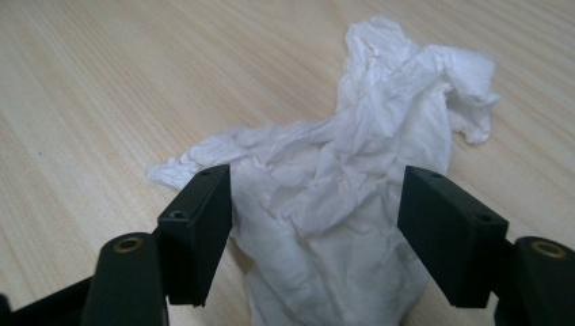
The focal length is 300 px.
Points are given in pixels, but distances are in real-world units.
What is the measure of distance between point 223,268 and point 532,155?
0.405 feet

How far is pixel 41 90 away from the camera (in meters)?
0.14

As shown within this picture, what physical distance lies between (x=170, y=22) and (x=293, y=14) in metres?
0.06

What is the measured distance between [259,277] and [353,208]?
0.04 m

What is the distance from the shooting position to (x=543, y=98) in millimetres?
120

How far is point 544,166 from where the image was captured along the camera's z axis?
0.361 ft

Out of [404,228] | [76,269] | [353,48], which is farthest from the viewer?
[353,48]

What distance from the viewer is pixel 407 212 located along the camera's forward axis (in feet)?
0.28

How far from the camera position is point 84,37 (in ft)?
0.48

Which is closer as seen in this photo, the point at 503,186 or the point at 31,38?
the point at 503,186

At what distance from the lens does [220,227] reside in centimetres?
8.1

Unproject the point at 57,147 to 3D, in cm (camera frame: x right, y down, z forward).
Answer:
(-9.8, -0.7, 12.5)

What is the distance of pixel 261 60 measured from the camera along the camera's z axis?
13.4 centimetres

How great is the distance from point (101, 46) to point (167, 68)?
39mm

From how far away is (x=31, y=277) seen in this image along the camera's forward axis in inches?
4.20

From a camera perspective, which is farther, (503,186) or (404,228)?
(503,186)

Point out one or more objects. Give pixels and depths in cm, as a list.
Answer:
- tissue (339,184): 10.9 cm

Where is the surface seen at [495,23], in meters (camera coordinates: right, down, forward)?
(0.096, -0.064, 0.134)
